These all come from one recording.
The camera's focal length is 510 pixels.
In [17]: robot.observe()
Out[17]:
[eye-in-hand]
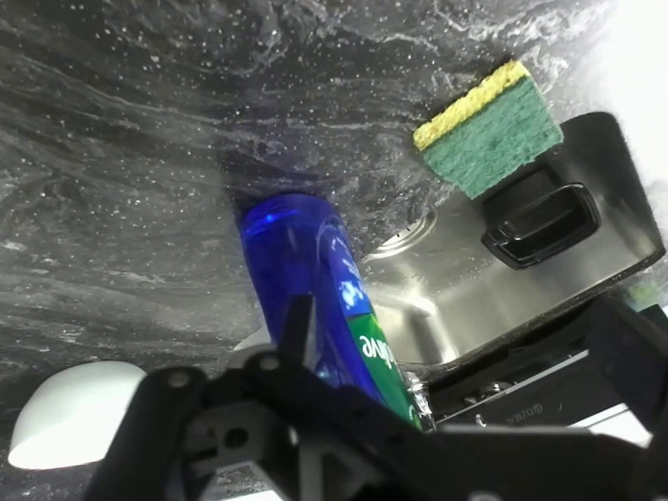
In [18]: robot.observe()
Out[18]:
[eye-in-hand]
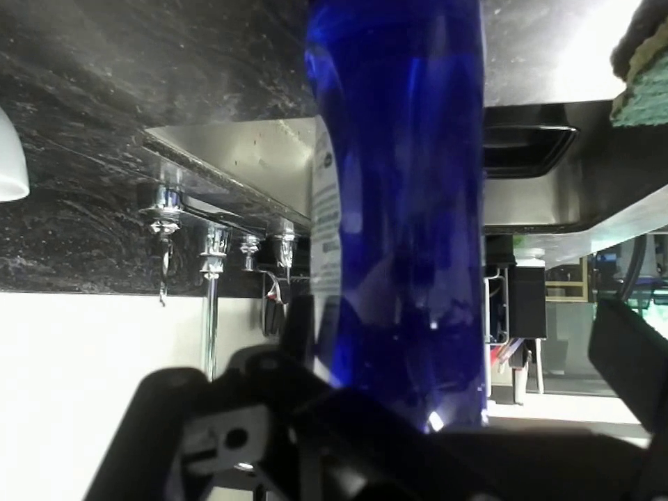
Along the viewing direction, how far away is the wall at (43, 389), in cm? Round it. Around 46 cm
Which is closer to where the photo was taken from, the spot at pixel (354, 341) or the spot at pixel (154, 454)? The spot at pixel (154, 454)
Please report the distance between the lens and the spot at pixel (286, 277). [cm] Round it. Around 82 cm
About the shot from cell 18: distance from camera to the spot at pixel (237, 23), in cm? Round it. Around 20 cm
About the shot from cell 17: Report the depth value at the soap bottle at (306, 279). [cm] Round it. Around 27 cm
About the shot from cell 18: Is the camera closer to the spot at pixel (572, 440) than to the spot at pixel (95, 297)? Yes
